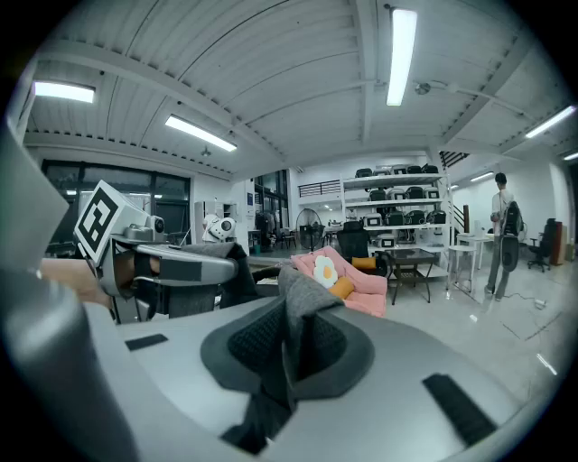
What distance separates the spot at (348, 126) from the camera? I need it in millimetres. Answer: about 2128 millimetres
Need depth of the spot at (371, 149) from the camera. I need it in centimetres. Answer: about 242.8 centimetres
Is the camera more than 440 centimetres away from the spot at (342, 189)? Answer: nope
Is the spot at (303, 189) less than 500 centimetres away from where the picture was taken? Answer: nope
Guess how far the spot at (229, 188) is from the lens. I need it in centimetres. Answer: about 416.1 centimetres
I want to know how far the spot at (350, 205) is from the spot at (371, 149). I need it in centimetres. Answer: about 149.0 centimetres
